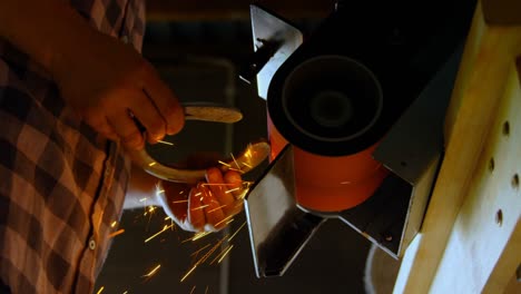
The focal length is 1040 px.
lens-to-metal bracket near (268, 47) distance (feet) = 4
